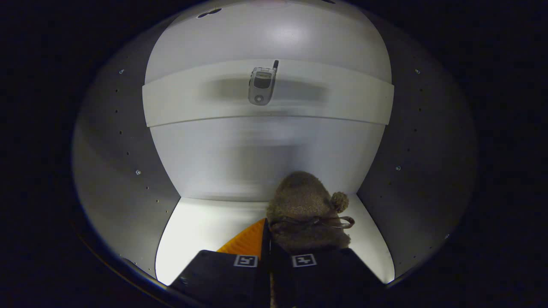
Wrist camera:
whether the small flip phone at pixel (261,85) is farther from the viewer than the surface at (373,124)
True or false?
false

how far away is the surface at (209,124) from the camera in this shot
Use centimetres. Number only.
14.2

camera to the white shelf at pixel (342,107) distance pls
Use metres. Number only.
0.138

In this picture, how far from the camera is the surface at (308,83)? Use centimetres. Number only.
12.2

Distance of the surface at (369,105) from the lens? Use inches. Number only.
5.3

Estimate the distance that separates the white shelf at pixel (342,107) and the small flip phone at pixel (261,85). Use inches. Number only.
3.7

